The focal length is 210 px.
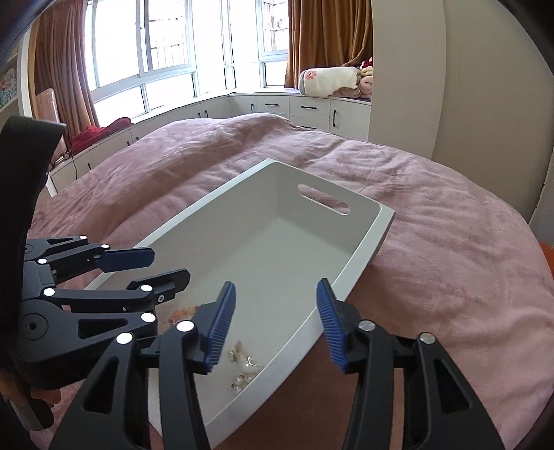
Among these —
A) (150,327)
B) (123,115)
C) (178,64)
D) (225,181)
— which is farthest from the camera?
(178,64)

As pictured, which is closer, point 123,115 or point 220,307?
point 220,307

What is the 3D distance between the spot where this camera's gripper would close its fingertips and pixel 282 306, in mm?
121

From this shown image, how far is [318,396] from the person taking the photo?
0.503 feet

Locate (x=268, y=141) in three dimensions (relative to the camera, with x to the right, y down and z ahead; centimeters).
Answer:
(-2.6, -25.9, 58.0)

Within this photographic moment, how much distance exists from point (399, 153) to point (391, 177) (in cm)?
19.8

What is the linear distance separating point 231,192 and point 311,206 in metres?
0.110

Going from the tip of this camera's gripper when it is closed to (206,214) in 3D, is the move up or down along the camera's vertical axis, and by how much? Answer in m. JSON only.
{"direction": "up", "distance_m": 0.054}

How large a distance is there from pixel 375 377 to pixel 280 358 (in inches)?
3.06

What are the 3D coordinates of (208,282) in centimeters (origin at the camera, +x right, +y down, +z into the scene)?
(-9.0, 6.9, 26.4)

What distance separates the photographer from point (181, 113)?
57.91 inches

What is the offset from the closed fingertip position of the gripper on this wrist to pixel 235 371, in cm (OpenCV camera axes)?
(-4.4, 11.1, 5.3)

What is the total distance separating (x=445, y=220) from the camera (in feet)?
1.001

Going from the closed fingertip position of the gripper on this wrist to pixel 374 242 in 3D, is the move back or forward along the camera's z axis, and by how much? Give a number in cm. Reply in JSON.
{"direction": "forward", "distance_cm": 4.8}

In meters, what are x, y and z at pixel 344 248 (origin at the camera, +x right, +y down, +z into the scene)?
(0.093, 0.026, 0.286)

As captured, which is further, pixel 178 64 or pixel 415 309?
pixel 178 64

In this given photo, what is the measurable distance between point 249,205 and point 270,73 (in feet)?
8.117

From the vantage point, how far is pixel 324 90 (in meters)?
1.241

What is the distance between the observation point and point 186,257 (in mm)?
228

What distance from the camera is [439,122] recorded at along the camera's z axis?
71.8 cm

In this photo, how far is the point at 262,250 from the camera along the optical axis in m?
0.300

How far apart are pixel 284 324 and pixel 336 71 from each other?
1559 millimetres

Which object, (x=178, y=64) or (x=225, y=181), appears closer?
(x=225, y=181)

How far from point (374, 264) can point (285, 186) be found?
16.6 centimetres

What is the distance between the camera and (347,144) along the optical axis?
0.617 metres

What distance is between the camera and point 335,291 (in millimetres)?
146

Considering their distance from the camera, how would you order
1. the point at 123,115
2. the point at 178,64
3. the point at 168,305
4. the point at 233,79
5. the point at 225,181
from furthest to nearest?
1. the point at 233,79
2. the point at 178,64
3. the point at 123,115
4. the point at 225,181
5. the point at 168,305
